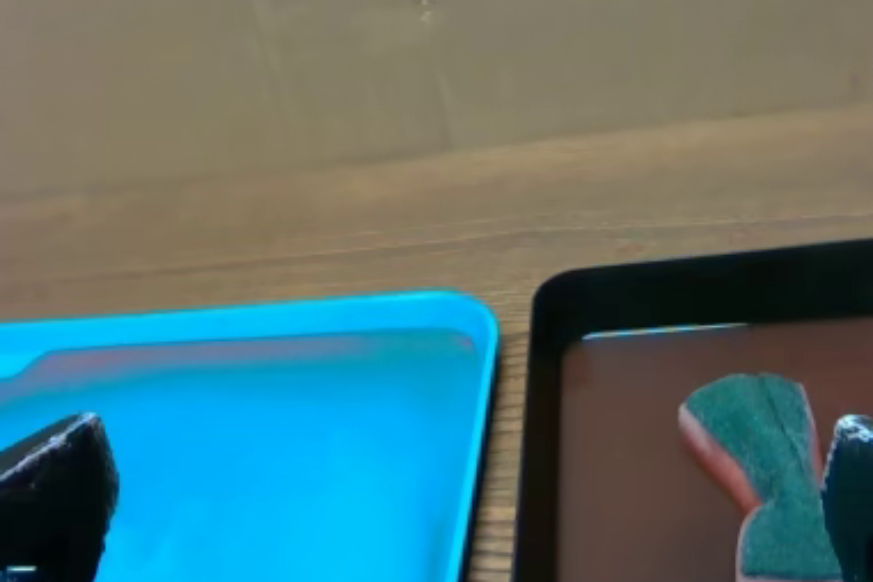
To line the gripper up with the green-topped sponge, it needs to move 10.6 cm to the right.
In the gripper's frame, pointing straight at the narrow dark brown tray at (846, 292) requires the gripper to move down.
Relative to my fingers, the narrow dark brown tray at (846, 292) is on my right.
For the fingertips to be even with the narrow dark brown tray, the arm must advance 23.0 cm.
